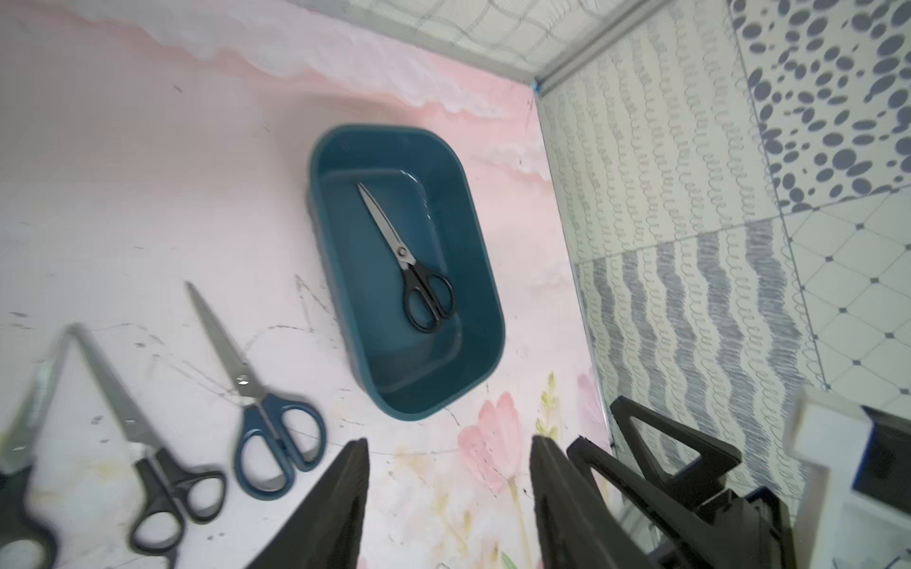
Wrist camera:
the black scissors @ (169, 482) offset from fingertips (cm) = 19 left, 12 down and 7 forward
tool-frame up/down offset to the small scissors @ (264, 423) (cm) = 12 down
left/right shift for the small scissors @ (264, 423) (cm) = 15 left
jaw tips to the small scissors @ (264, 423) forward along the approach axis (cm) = 11
